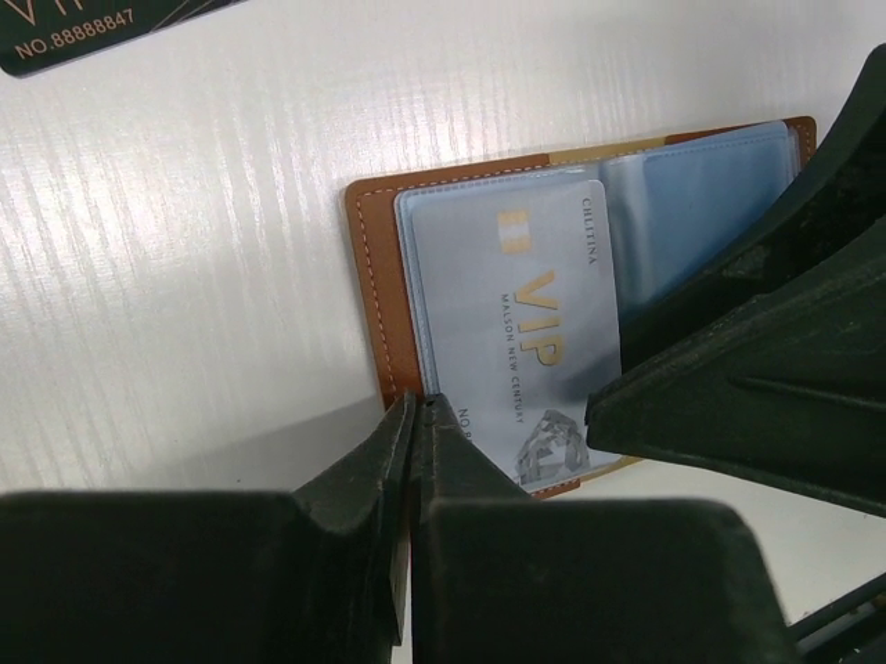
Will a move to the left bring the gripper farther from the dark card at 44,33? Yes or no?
No.
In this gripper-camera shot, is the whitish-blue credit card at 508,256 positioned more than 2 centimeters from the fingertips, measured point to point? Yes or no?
Yes.
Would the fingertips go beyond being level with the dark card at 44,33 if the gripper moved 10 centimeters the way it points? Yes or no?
Yes.
